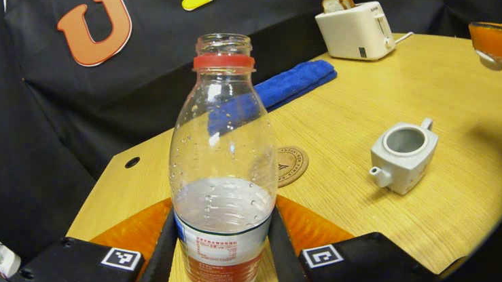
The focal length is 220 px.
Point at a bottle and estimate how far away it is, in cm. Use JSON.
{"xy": [222, 159], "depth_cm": 9.4}
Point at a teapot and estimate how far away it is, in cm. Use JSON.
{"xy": [403, 156], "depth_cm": 13.0}
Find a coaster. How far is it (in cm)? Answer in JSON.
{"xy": [291, 166], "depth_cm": 27.6}
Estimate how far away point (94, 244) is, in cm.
6.5
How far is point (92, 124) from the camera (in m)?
0.686
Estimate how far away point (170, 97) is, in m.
0.671
